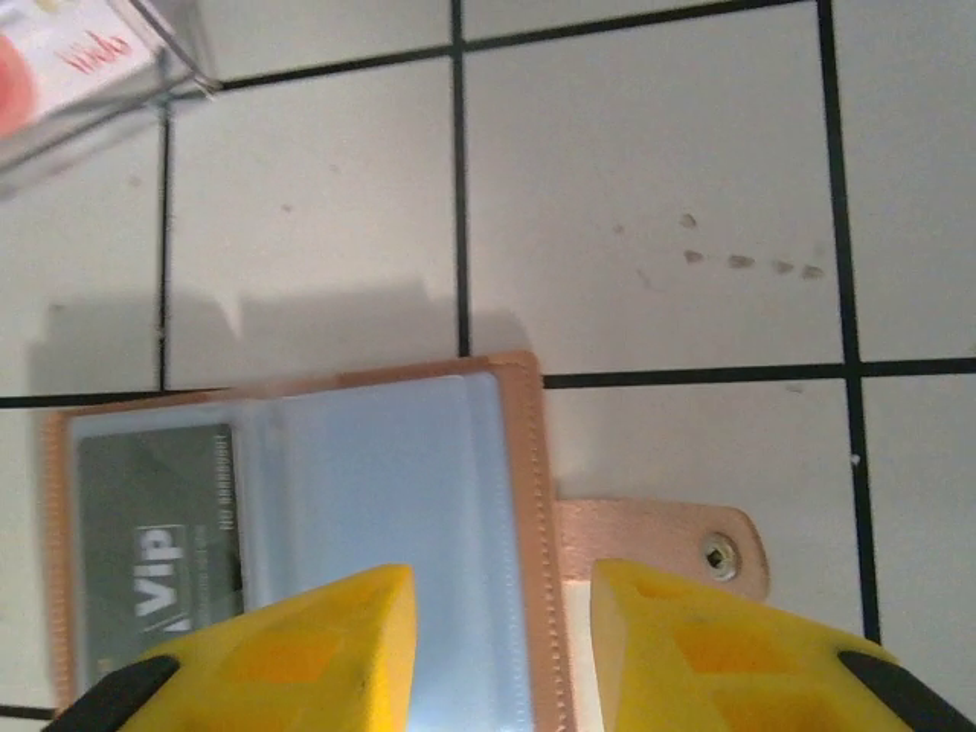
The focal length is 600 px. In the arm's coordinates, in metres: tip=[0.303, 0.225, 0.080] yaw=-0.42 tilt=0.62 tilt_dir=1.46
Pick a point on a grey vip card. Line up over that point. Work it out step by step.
Grey vip card: at (157, 491)
Going straight down, the gripper lands at: (553, 532)
Offset right in the picture ~ -0.113 m
Offset up in the picture ~ 0.011 m
Picture right, in the arm's axes = (cos(yaw), sin(yaw)) = (cos(-0.42), sin(-0.42)) = (0.913, -0.408)
Picture up, in the arm's axes = (-sin(yaw), cos(yaw)) = (0.408, 0.913)
Move = offset right * picture right + offset up * picture up = -0.113 * (0.913, -0.408) + 0.011 * (0.408, 0.913) = (-0.099, 0.056) m
New position = tip + move = (0.303, 0.225) + (-0.099, 0.056) = (0.204, 0.281) m
Length of the move = sqrt((-0.099)**2 + 0.056**2) = 0.114 m
Lined up to begin with (within 0.02 m)? 0.114 >= 0.02, so no
